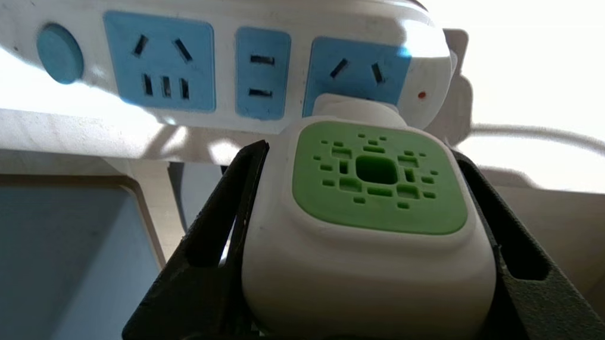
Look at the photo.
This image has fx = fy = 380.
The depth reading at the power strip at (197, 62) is 0.12 metres.
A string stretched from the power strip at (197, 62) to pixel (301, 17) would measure 0.04 metres.
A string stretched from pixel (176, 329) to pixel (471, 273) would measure 0.05 metres.
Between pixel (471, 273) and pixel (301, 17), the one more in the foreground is pixel (471, 273).
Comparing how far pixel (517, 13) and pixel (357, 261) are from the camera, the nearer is pixel (357, 261).
